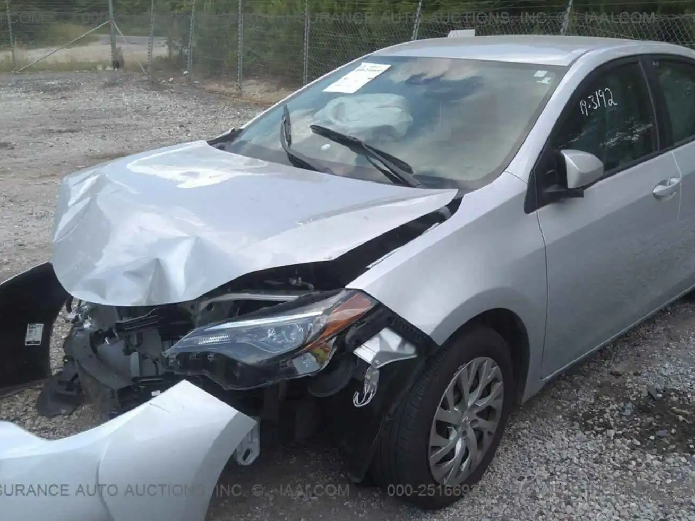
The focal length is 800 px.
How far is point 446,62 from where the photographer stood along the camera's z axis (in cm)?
404

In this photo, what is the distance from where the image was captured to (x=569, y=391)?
4.12 metres

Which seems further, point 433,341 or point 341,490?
point 341,490

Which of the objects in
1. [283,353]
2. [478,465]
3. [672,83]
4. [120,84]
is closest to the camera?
[283,353]

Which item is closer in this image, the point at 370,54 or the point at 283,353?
the point at 283,353

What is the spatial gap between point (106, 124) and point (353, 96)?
407 inches

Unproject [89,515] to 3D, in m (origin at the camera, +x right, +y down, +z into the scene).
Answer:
(-0.78, 0.78, 2.43)

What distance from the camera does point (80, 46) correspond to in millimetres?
26591

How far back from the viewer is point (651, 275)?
407 cm

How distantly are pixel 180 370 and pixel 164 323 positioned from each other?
36 centimetres

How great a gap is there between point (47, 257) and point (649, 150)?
441 cm

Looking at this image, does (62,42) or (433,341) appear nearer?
(433,341)

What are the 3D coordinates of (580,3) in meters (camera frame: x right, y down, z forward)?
(3.57, -3.93, 12.30)

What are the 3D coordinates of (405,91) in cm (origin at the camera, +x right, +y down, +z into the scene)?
(28, -82, 393)

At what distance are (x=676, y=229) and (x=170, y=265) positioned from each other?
2.73 m

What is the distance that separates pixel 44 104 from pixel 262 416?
15215 millimetres

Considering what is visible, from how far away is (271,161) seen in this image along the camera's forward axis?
3826mm

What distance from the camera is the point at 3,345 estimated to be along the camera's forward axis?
3.62 m

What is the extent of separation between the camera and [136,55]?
24659 millimetres

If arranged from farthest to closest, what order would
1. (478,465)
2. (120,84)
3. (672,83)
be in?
(120,84) → (672,83) → (478,465)

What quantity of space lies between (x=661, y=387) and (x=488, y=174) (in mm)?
1746

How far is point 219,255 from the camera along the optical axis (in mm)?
2801

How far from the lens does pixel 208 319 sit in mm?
2868
